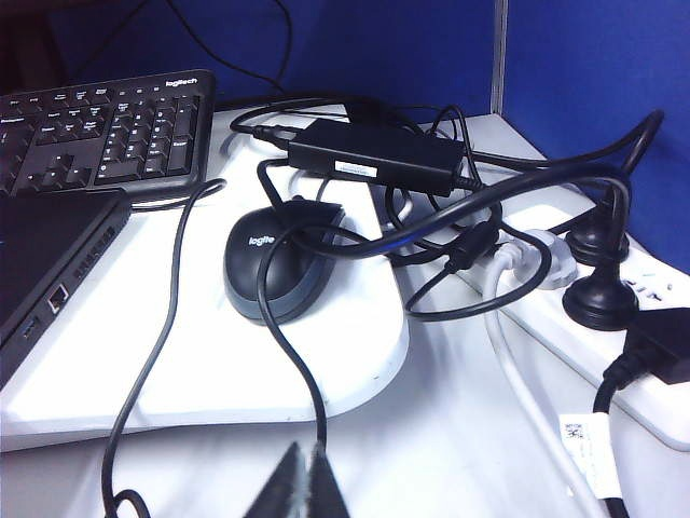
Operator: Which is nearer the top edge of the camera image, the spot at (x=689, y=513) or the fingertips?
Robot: The fingertips are nearer the top of the camera image than the spot at (x=689, y=513).
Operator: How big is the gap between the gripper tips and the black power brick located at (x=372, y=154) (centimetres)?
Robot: Approximately 29.5 cm.
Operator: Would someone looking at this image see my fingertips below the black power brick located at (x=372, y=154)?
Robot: Yes.
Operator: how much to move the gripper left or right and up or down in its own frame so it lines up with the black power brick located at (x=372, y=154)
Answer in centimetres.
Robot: Aligning the claw with the black power brick located at (x=372, y=154) in the gripper's frame takes 1.9 cm right and 4.5 cm down.
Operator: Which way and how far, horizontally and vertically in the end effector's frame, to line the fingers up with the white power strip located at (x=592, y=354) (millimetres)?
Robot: Move the gripper 130 mm right and 93 mm down.
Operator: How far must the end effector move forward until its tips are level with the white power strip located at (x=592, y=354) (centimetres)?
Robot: 13.0 cm.
